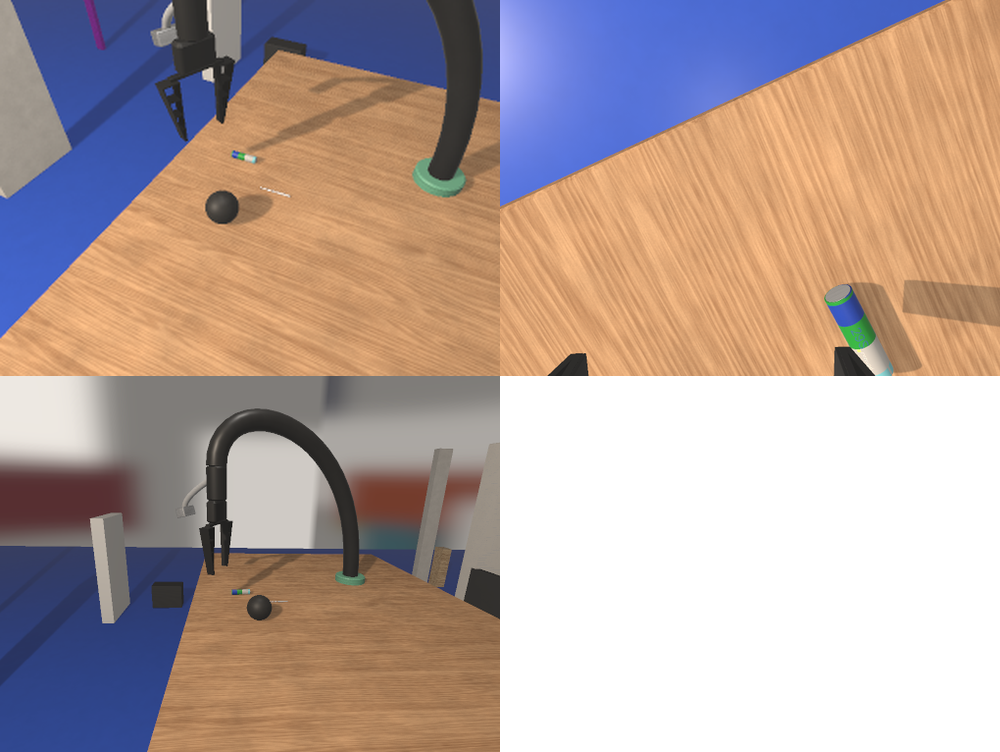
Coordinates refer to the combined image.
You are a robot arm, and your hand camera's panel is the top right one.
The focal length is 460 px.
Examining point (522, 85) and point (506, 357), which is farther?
point (522, 85)

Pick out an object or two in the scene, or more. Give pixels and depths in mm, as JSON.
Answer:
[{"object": "battery", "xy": [858, 329], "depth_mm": 217}]

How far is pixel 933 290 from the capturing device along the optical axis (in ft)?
0.752

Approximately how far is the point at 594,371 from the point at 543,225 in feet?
0.261

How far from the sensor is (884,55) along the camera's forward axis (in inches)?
7.94

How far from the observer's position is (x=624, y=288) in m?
0.222

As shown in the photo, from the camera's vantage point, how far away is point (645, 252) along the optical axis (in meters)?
0.219

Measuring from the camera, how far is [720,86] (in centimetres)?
101.0

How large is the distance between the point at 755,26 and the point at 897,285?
2.801ft

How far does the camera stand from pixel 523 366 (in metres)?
0.230

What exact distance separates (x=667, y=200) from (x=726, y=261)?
41 mm

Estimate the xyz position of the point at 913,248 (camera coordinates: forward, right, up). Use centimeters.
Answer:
(22.4, 7.9, -2.9)

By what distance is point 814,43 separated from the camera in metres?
0.997

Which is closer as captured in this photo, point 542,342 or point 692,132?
point 692,132

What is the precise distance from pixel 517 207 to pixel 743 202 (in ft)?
0.339

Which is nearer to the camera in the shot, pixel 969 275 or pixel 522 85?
pixel 969 275

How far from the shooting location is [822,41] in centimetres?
99.6

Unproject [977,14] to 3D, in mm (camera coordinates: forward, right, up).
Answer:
(199, 99, 75)
